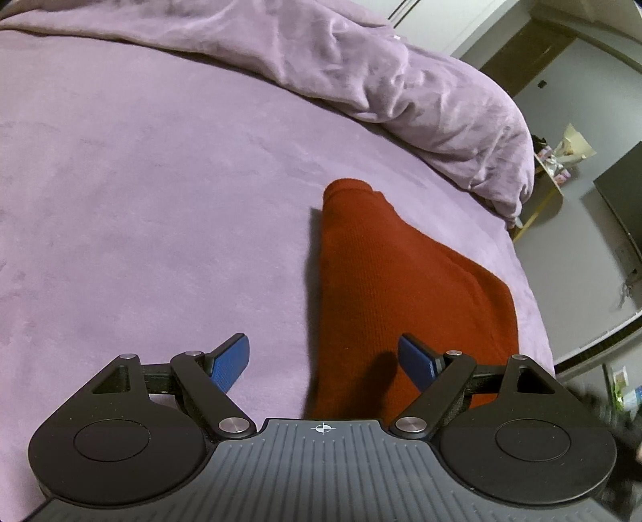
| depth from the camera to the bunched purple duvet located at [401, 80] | 43.2 cm. |
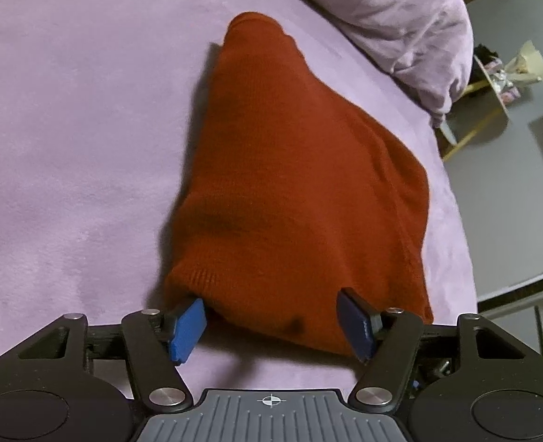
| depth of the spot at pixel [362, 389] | 6.5 cm. |
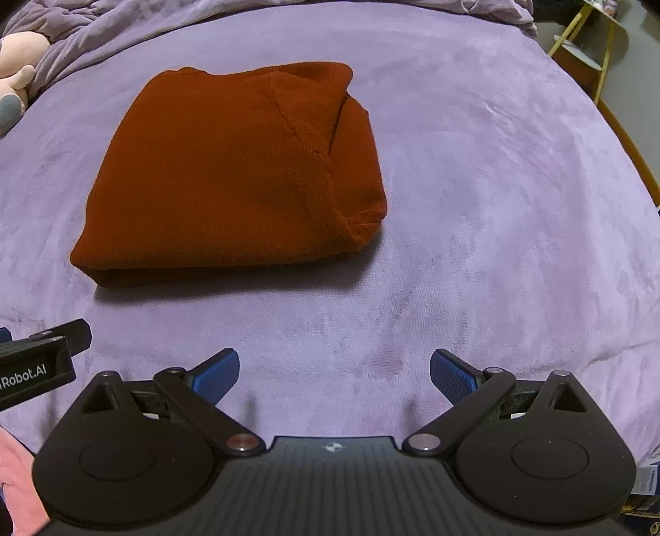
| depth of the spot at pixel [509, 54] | 38.2 cm. |
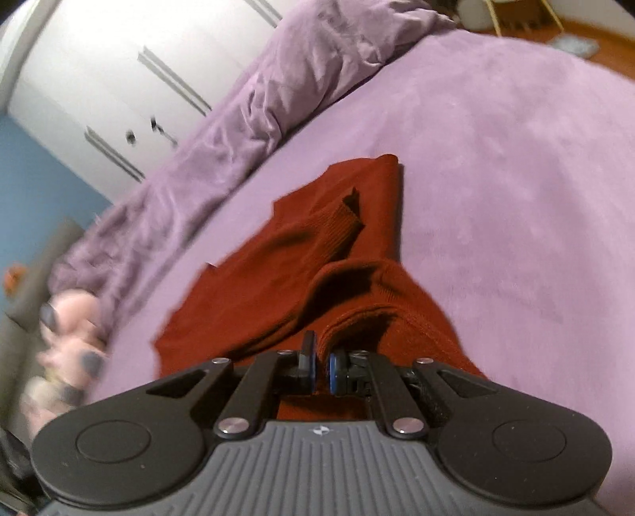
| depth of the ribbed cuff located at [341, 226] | 26.0 cm. |
